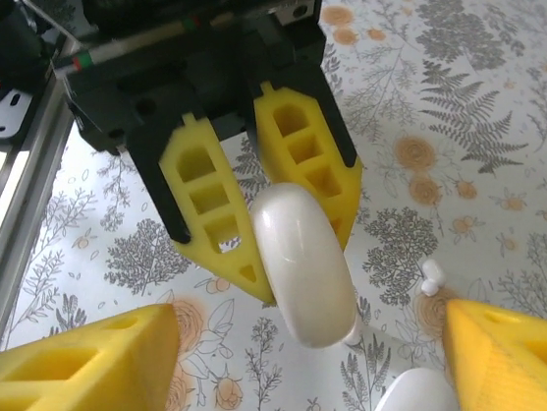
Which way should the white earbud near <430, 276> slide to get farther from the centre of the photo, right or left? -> right
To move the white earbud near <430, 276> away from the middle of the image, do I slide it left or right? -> right
